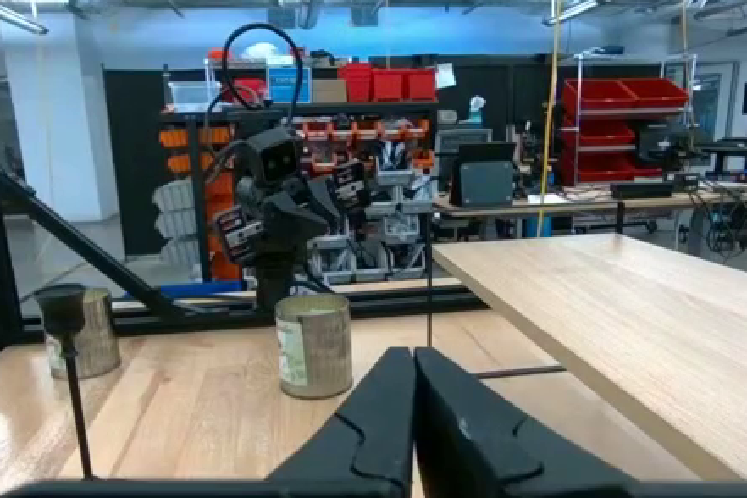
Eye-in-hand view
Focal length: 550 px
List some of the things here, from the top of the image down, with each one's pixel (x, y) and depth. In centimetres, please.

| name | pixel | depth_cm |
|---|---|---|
| red storage bin | [358, 77] | 241.6 |
| red storage bin | [420, 83] | 245.6 |
| red storage bin | [388, 85] | 243.1 |
| cardboard box | [324, 90] | 242.7 |
| red storage bin | [647, 92] | 493.8 |
| red storage bin | [595, 94] | 497.0 |
| red storage bin | [592, 134] | 494.6 |
| orange storage bin | [170, 138] | 295.6 |
| red storage bin | [602, 168] | 483.9 |

